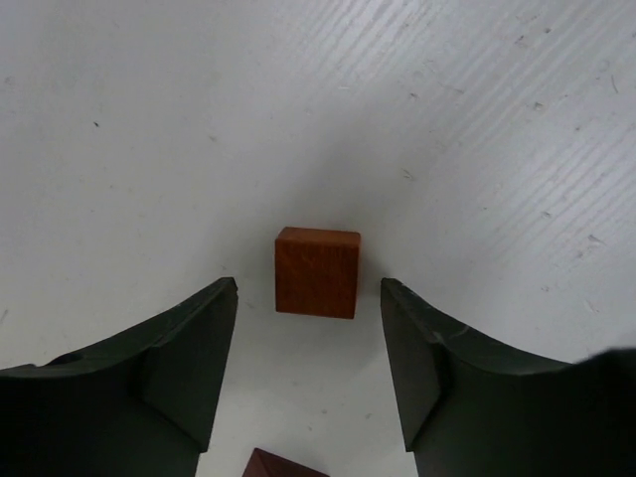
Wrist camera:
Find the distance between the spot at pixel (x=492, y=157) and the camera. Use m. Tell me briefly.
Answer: Measured from the camera, the spot at pixel (x=492, y=157) is 0.128m away.
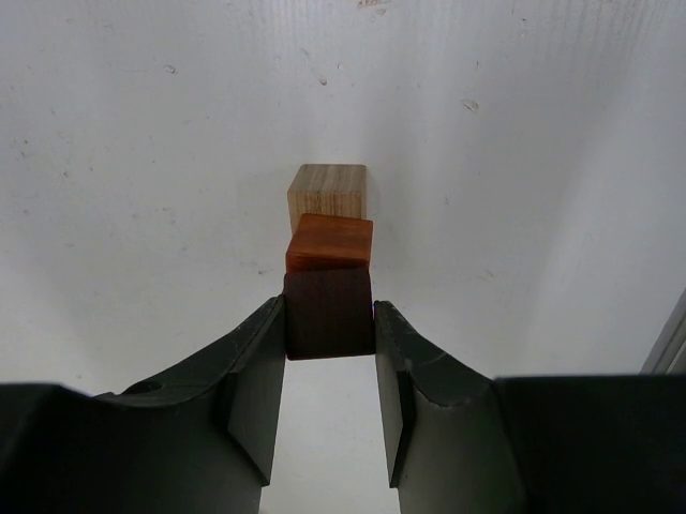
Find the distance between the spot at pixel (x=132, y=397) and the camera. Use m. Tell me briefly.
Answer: Measured from the camera, the spot at pixel (x=132, y=397) is 0.065m away.
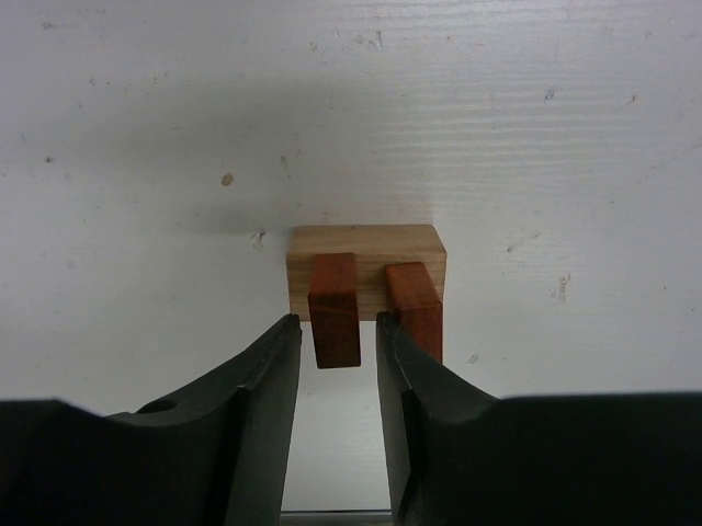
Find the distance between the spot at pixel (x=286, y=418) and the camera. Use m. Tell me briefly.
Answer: Measured from the camera, the spot at pixel (x=286, y=418) is 0.115m away.
